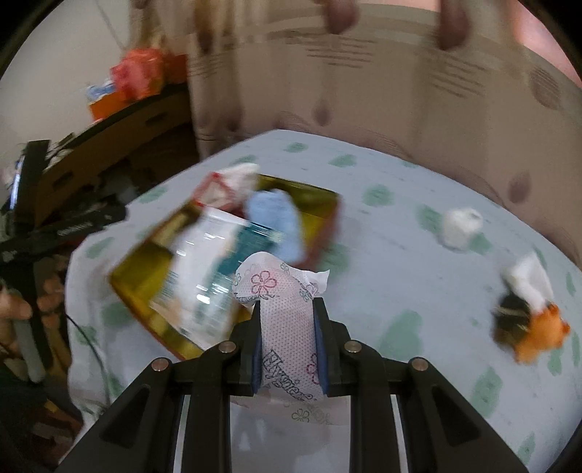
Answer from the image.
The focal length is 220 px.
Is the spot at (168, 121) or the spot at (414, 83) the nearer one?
the spot at (414, 83)
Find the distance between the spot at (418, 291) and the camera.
21 centimeters
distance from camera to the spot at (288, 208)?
26 centimeters
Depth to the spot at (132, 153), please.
65 centimeters
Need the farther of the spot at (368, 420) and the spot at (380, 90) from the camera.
the spot at (380, 90)
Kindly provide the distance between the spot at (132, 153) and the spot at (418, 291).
95 centimeters
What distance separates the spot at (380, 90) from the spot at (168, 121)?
76 centimeters
